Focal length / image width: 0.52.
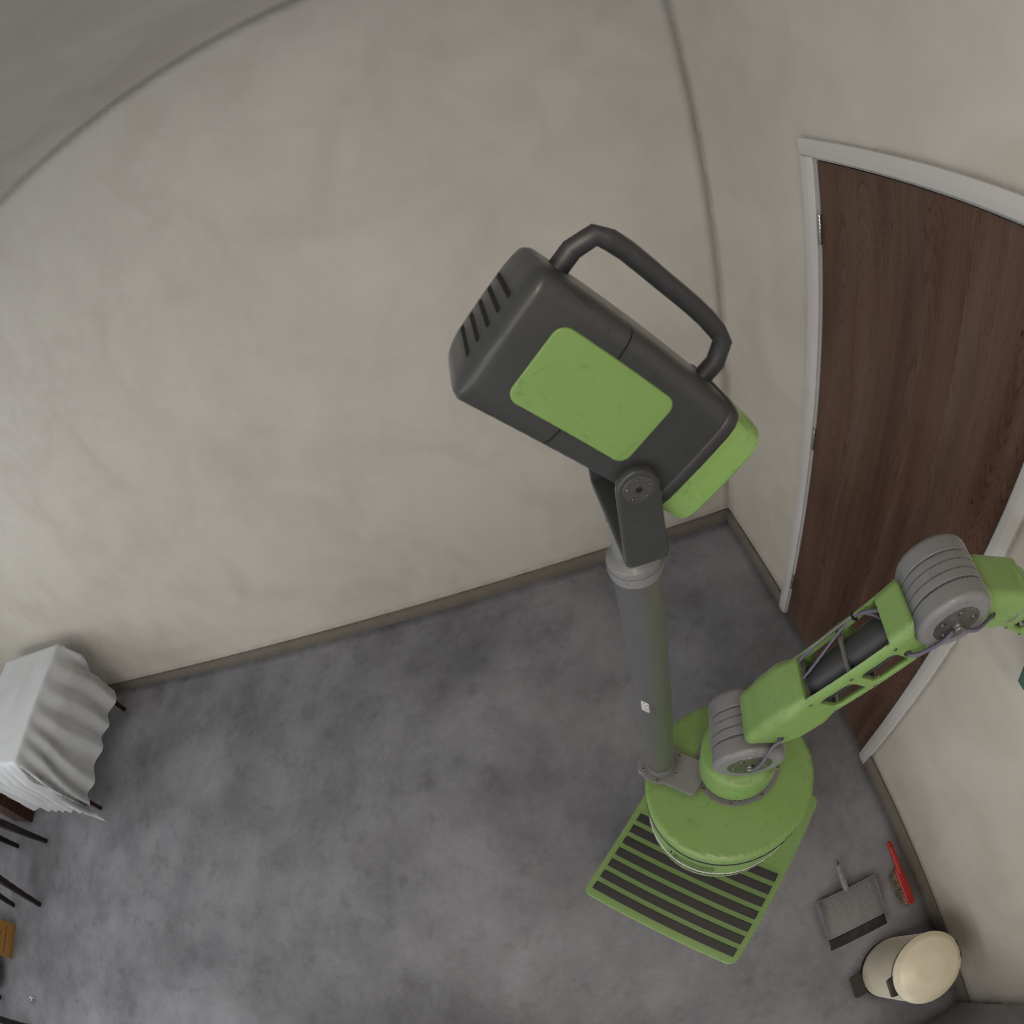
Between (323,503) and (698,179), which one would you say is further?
(323,503)

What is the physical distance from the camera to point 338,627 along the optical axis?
294.7 cm

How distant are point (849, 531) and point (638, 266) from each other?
1.63 m

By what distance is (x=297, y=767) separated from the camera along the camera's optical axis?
2.41 meters

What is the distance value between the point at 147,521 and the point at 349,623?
128.2 centimetres

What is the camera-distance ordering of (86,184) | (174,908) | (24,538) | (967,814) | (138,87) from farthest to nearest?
(24,538), (174,908), (86,184), (138,87), (967,814)

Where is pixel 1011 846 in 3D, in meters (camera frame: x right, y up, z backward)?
(1.348, -0.903, -0.767)

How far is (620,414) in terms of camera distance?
14.17 inches

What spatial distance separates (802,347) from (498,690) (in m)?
1.99

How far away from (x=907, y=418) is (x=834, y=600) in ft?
3.06

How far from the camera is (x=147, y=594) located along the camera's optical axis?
2576 millimetres

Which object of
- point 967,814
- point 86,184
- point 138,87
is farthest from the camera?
point 86,184

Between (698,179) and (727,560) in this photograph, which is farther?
(727,560)

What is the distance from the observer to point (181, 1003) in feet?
4.73

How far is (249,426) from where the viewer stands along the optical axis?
6.745 ft

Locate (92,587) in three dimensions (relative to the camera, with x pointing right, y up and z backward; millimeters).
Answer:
(-2512, -452, -2476)

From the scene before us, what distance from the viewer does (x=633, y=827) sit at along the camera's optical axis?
1403mm

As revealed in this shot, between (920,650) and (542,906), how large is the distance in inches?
72.36

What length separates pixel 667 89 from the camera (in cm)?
141.6

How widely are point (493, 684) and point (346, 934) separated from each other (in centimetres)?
141.2

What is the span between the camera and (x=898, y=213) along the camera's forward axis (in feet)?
2.74

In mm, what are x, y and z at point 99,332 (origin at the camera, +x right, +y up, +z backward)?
(-1685, 733, -1631)

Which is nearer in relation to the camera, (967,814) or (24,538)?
(967,814)
